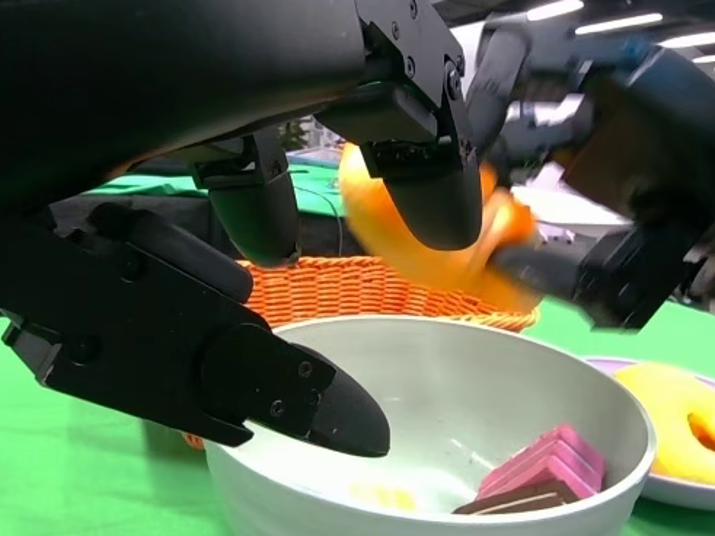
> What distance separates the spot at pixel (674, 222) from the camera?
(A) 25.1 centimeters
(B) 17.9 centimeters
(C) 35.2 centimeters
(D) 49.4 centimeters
(A)
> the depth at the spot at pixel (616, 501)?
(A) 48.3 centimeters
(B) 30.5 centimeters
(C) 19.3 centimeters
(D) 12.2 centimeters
(C)
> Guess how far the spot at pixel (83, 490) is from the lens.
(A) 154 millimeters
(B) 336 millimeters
(B)
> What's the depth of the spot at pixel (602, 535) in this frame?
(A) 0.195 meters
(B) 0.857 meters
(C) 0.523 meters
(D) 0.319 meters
(A)
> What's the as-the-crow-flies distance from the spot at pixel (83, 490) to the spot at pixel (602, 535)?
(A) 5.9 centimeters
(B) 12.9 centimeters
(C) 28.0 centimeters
(C)
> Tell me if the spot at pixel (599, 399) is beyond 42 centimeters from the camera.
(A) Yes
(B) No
(B)
